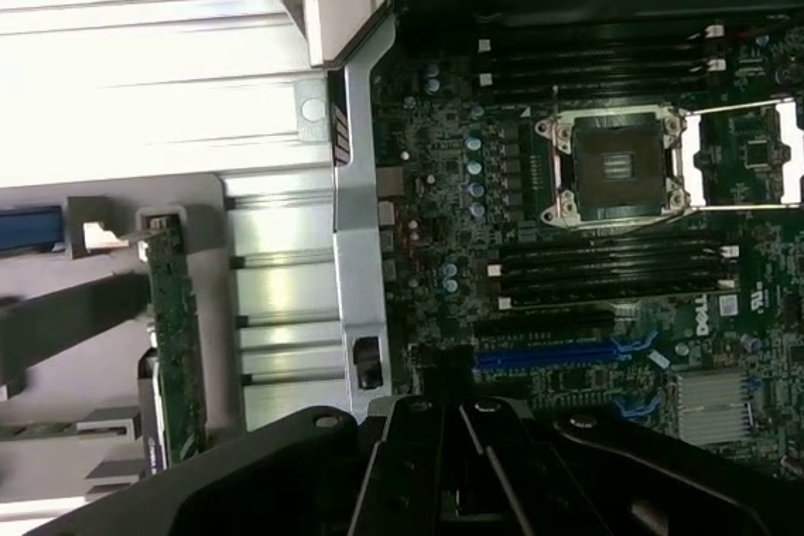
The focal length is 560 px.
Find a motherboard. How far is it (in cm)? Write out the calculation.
Location: (606, 204)
Edges: (600, 29), (611, 406)
Size in the image = sqrt((611 - 600)^2 + (406 - 29)^2) = 377 px
Physical size ≈ 24.1 cm
Distance = focal length * physical size / size in the image = 560 * 24.1 / 377 = 35.8 cm
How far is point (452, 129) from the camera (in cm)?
35.2
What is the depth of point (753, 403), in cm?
36.0
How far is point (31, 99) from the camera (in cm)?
36.8
